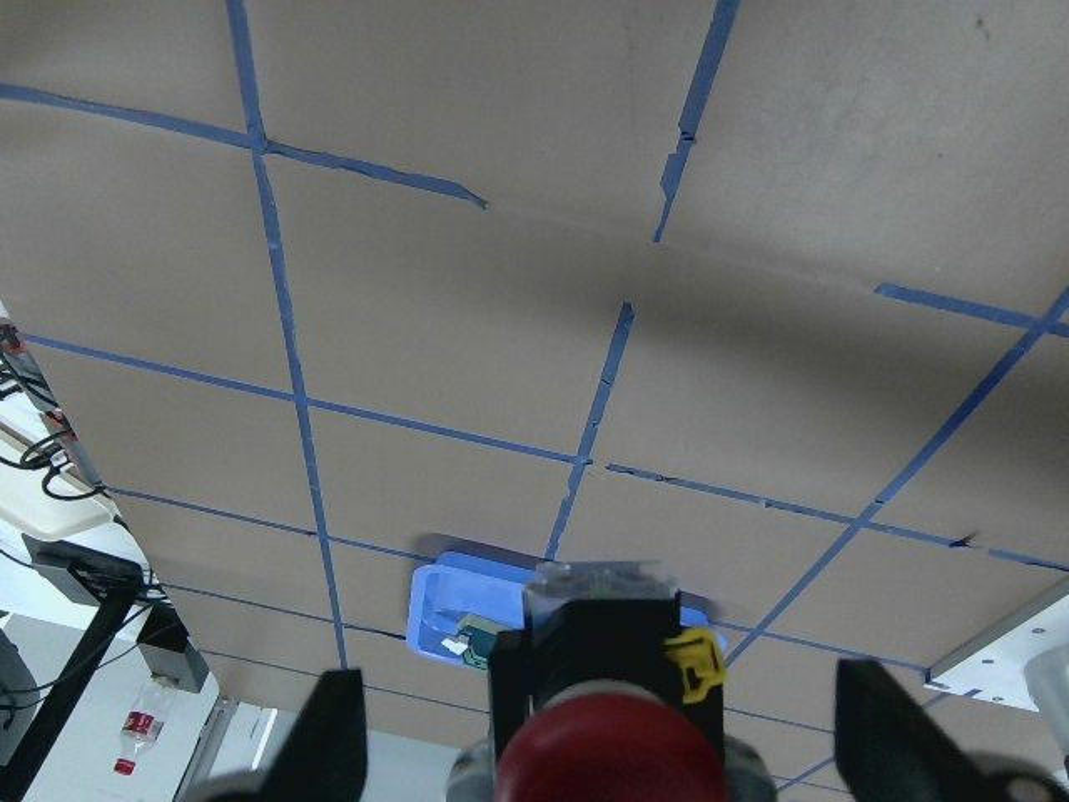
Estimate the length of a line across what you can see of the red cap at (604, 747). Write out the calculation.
Actual size ≈ 3.4 cm
Edges: (506, 747), (712, 747)
Apparent size = 712 − 506 = 206 px
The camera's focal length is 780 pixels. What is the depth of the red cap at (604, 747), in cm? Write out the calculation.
Distance = focal length × actual size ÷ apparent size = 780 × 3.4 ÷ 206 = 12.9 cm
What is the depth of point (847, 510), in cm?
63.7
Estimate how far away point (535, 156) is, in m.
0.431
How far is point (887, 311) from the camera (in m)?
0.474
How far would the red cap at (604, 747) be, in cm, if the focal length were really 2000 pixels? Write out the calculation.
Distance = focal length × actual size ÷ apparent size = 2000 × 3.4 ÷ 206 = 33.0 cm
